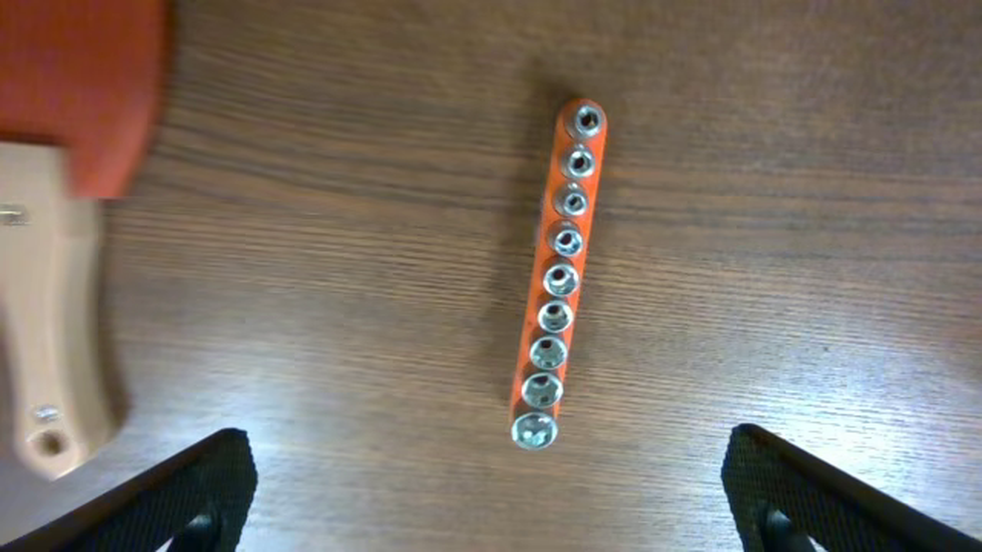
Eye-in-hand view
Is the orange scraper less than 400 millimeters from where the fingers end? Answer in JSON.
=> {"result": true}
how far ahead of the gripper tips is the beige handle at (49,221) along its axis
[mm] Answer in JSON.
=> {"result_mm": 87}
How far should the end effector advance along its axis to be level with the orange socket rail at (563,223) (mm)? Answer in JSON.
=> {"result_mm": 83}
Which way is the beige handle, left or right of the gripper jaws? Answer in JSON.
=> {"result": "left"}
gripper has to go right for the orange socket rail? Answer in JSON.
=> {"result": true}
